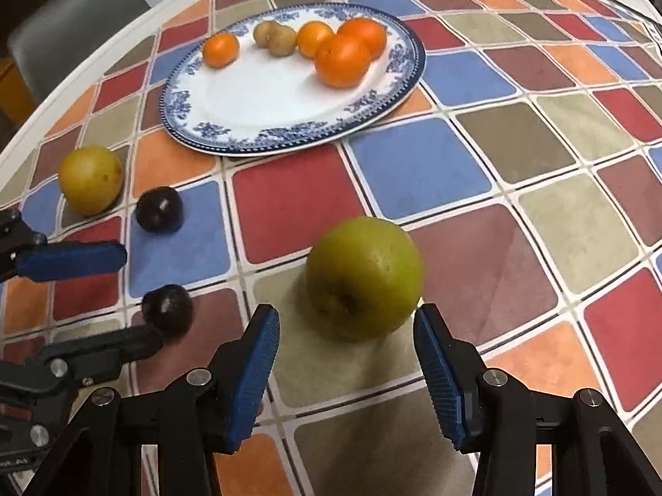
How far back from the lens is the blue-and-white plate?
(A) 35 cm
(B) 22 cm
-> (B)
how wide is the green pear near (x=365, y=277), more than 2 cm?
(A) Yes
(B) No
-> (A)
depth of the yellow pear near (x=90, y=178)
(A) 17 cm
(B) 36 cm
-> (A)
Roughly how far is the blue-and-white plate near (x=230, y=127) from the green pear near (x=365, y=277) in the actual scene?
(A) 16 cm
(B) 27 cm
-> (A)
